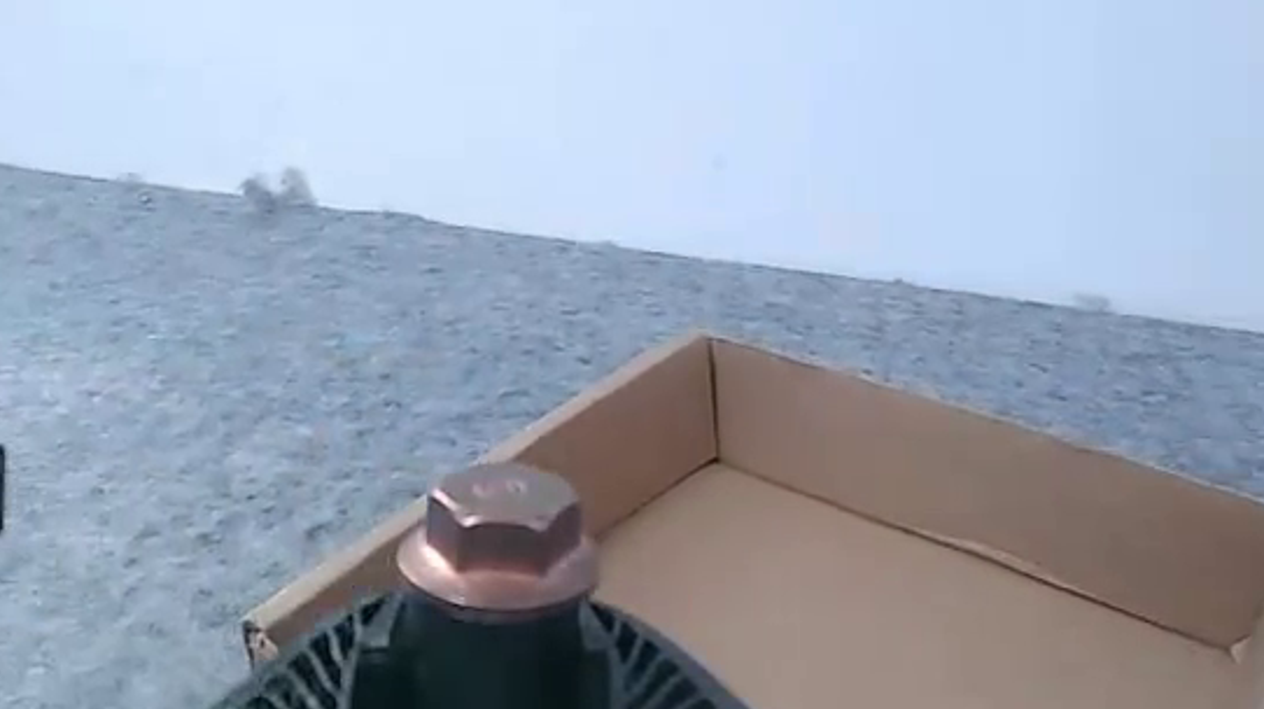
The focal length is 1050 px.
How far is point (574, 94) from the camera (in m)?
0.434
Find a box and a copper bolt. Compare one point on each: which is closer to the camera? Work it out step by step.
Box: pixel (1008, 630), depth ≈ 23.8 cm
Copper bolt: pixel (500, 549), depth ≈ 10.9 cm
Compare the depths: 10.9 < 23.8
Closer to the camera: copper bolt
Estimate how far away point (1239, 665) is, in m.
0.221
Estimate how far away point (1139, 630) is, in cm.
23.6
